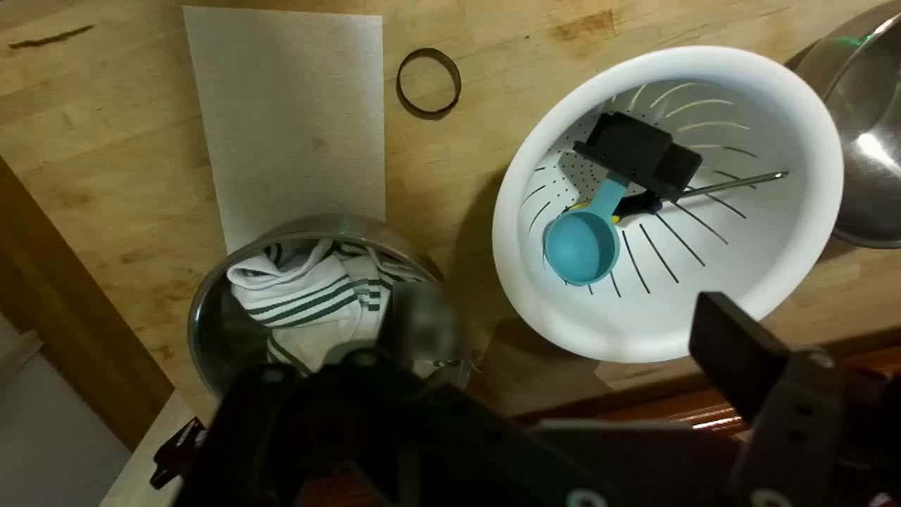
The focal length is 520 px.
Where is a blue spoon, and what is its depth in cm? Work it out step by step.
Pixel: (580, 238)
Edge pixels: (577, 209), (618, 255)
Span in the image = √((618 - 577)² + (255 - 209)²) = 62 px
Actual span ≈ 5.7 cm
Depth = focal length · actual span / span in the image = 520 · 5.7 / 62 = 47.8 cm
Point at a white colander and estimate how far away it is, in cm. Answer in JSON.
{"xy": [733, 241], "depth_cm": 48.1}
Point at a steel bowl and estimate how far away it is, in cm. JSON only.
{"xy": [849, 62], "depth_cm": 38.7}
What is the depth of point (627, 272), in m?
0.533
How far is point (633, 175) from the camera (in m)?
0.441
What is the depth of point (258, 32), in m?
0.477
